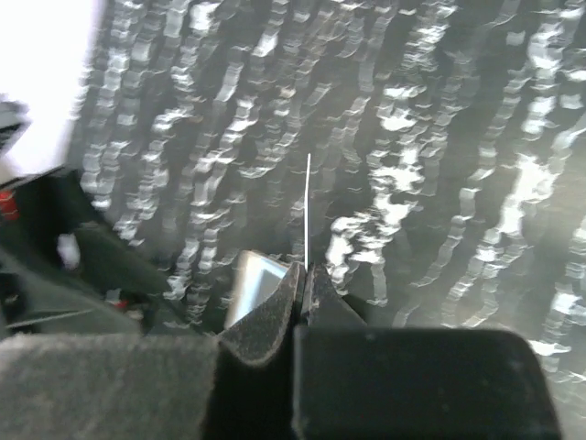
The spot at (319, 73) farther than the spot at (511, 204) by? 0.115 metres
The spot at (168, 58) farther than the spot at (525, 176) by? 0.268 metres
The spot at (20, 323): less than 0.2 metres from camera? Reply YES or NO. NO
